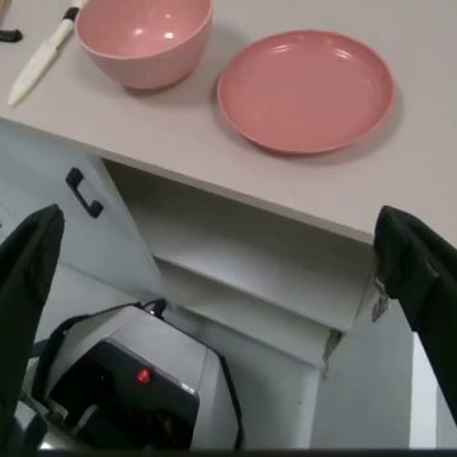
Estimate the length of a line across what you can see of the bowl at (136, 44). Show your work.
True span ≈ 13.4 cm
Endpoints: (80, 44), (206, 44)
Span in the image = 206 - 80 = 126 px
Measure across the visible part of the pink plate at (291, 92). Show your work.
True span ≈ 16.9 cm
Endpoints: (217, 92), (394, 92)
Span in the image = 394 - 217 = 177 px
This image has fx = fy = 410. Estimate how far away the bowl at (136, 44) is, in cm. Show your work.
Depth = focal length · true span / span in the image = 410 · 13.4 / 126 = 43.6 cm
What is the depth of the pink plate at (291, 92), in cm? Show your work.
Depth = focal length · true span / span in the image = 410 · 16.9 / 177 = 39.1 cm
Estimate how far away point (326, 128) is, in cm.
40.4
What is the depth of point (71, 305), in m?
1.216
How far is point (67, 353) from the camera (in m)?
0.949
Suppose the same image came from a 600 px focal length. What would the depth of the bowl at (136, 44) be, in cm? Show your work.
Depth = focal length · true span / span in the image = 600 · 13.4 / 126 = 63.8 cm
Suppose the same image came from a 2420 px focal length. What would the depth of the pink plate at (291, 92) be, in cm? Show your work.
Depth = focal length · true span / span in the image = 2420 · 16.9 / 177 = 231.1 cm
